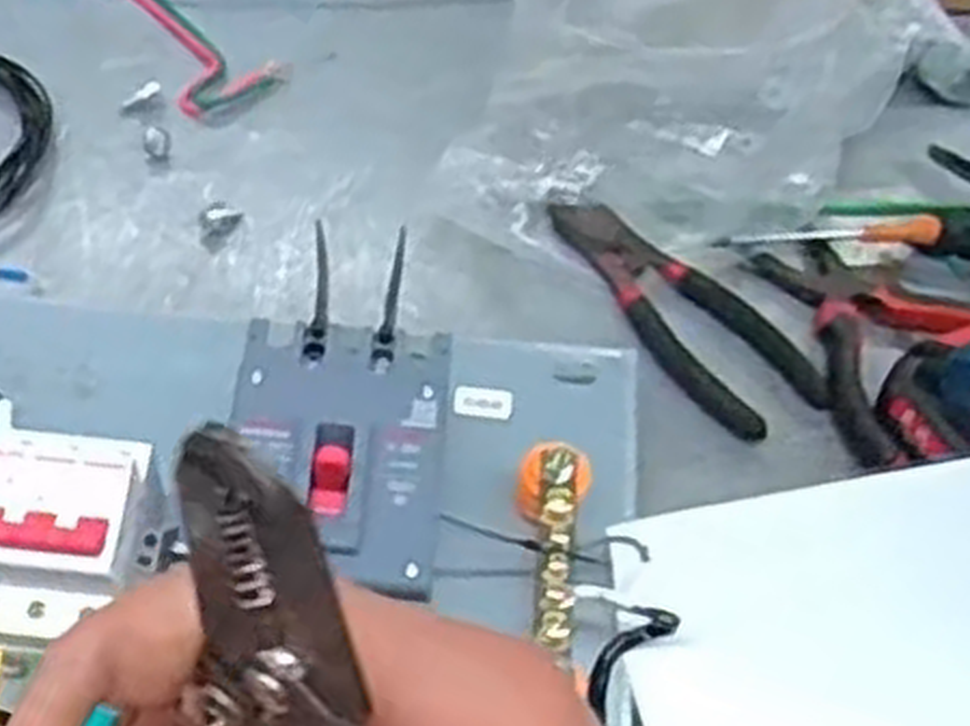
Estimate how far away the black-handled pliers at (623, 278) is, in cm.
60.0
